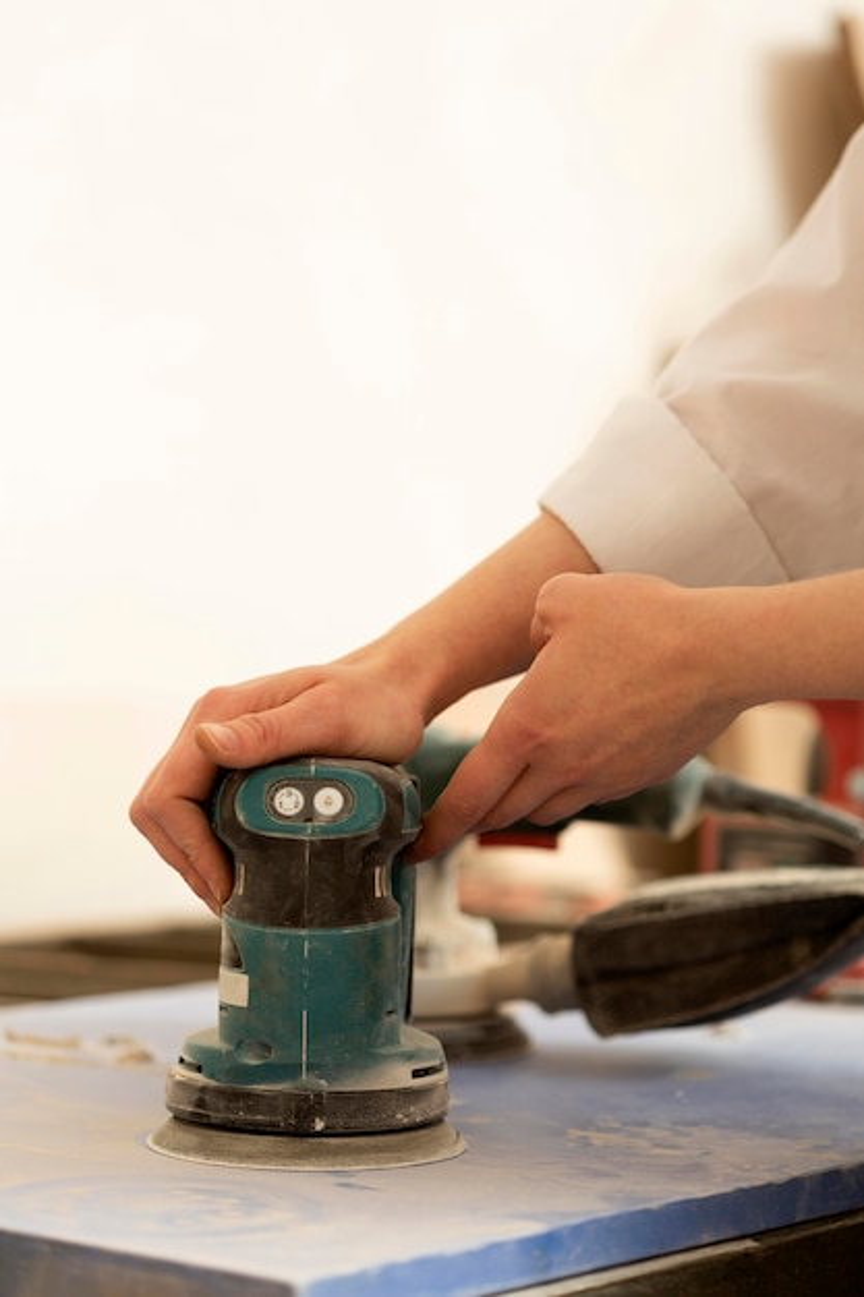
[INFO] the sander base plate at (305, 1146) size along longest axis: 123 millimeters
